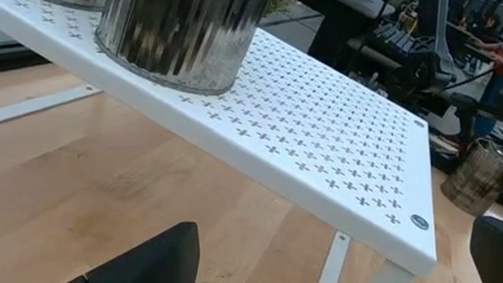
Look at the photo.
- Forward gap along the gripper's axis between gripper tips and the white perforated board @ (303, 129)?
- 13.0 cm.
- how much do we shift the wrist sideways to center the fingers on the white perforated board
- 0.5 cm to the left.
